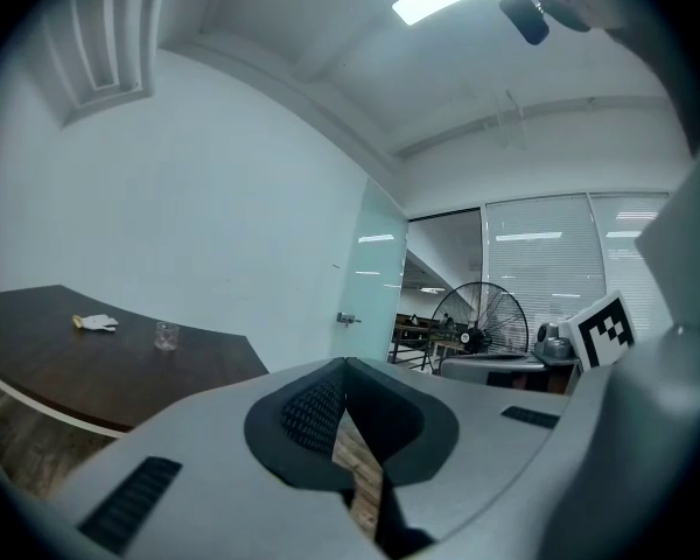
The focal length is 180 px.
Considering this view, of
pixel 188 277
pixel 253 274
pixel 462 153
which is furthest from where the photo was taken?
pixel 462 153

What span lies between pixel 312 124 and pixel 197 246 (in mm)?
1712

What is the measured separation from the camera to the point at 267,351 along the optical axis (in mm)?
1176

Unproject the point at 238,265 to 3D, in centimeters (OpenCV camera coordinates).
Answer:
(-73.0, -9.2, 103.5)

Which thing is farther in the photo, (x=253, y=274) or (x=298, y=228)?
(x=298, y=228)

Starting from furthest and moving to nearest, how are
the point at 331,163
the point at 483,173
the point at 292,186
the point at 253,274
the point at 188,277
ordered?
1. the point at 483,173
2. the point at 331,163
3. the point at 292,186
4. the point at 253,274
5. the point at 188,277

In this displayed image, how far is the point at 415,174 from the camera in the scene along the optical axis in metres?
2.420

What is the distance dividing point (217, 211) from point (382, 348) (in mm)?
2122

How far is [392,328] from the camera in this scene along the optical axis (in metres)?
2.207

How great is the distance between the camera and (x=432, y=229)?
7.627ft

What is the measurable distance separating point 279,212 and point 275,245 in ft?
0.826

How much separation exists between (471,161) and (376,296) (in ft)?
7.283

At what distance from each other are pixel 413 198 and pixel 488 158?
1.178 m

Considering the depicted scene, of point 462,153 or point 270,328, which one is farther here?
point 462,153

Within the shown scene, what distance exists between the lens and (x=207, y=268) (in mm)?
900

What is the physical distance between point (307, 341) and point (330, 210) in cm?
116.1

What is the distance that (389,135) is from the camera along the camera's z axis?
224.3cm

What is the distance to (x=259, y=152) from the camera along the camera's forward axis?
1045 mm

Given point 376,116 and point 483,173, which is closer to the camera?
point 483,173

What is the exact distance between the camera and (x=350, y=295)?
5.613 ft

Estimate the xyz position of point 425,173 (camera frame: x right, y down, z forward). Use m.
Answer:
(1.151, -1.606, 2.307)

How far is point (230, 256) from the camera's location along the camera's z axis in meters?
0.995

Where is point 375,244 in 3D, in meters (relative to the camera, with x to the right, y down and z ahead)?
(0.280, -0.396, 1.927)
